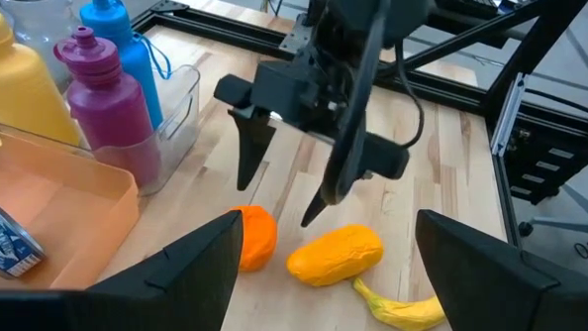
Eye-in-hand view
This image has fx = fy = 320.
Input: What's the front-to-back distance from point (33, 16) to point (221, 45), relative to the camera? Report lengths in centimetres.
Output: Approx. 32.3 centimetres.
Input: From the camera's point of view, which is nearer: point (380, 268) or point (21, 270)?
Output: Point (21, 270).
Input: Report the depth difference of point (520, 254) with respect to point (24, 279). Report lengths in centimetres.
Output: Approx. -26.7 centimetres.
